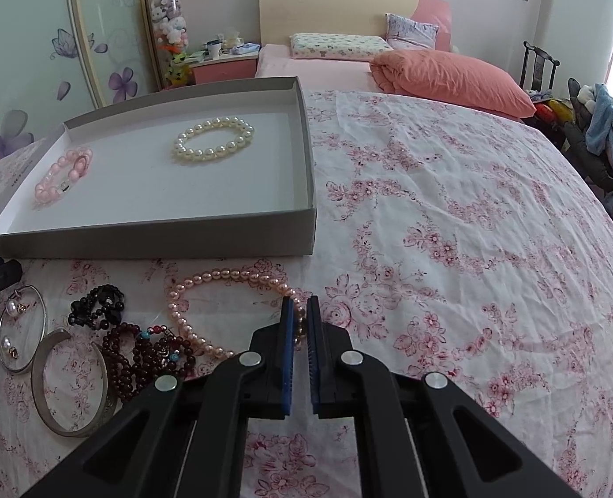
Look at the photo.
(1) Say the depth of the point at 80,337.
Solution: 110 mm
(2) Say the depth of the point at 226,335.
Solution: 122 mm
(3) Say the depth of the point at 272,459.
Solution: 87 mm
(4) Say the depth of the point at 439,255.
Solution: 151 mm
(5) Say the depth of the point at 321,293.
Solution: 137 mm
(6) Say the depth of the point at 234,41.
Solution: 1482 mm
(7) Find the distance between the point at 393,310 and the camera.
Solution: 131 mm
